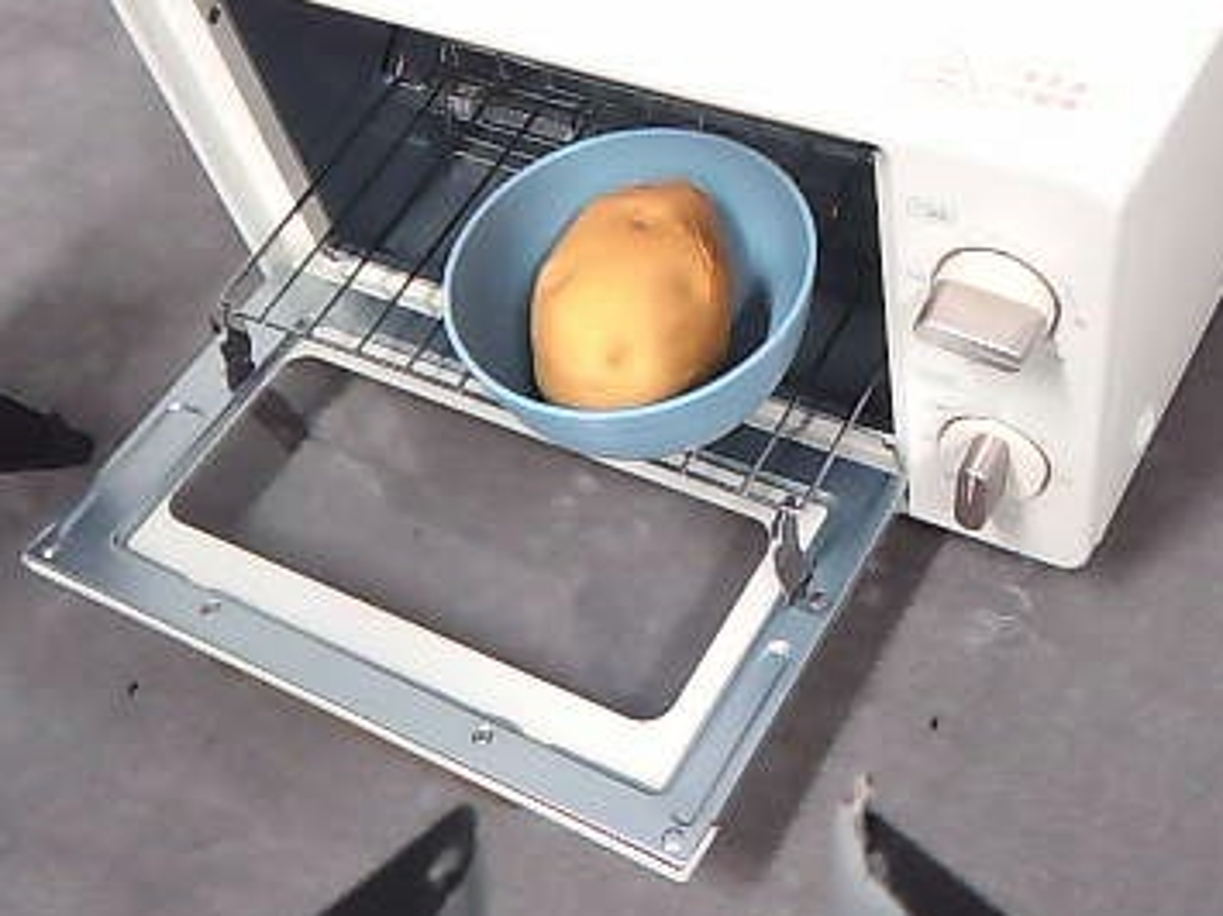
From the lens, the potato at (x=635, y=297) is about 19 inches away.
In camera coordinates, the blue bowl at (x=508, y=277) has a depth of 20 inches.
